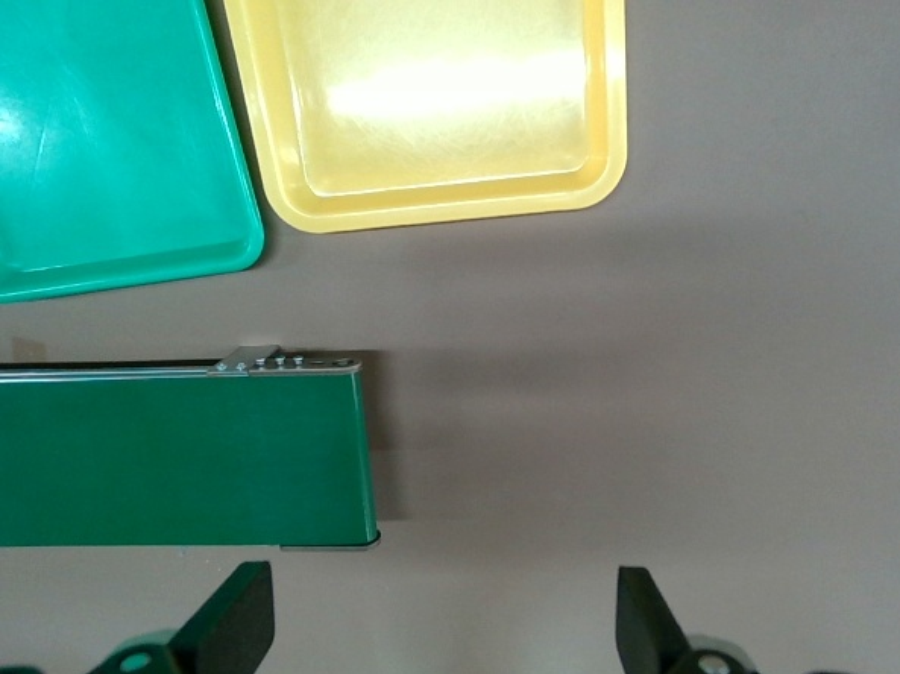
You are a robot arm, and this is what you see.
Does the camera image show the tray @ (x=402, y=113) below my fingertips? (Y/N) N.
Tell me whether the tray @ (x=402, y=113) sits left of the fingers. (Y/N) Y.
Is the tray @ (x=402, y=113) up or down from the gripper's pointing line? up
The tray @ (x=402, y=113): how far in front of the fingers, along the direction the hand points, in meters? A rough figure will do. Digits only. 0.30
